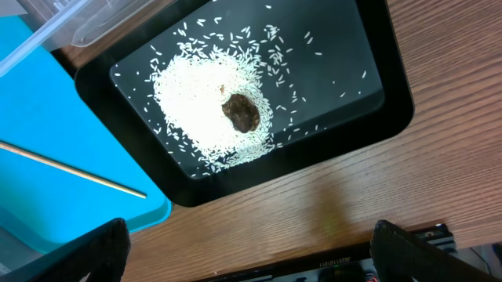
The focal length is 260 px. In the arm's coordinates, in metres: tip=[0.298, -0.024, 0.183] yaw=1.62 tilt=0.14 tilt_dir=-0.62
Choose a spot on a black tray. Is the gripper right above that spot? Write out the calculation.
Black tray: pixel (369, 93)
Spot straight below the gripper: (265, 80)
Gap right in the picture ≈ 0.103 m
Gap up in the picture ≈ -0.010 m
Picture right, in the arm's axes = (cos(yaw), sin(yaw)) = (cos(1.62), sin(1.62)) = (-0.049, 0.999)
Picture up, in the arm's axes = (-sin(yaw), cos(yaw)) = (-0.999, -0.049)
Move = gap right * picture right + gap up * picture up = 0.103 * (-0.049, 0.999) + (-0.010) * (-0.999, -0.049) = (0.005, 0.103) m
Goal = tip + move = (0.298, -0.024) + (0.005, 0.103) = (0.303, 0.079) m
Length of the move = sqrt(0.005^2 + 0.103^2) = 0.103 m
Lined up (within 0.02 m)? 0.103 >= 0.02, so no
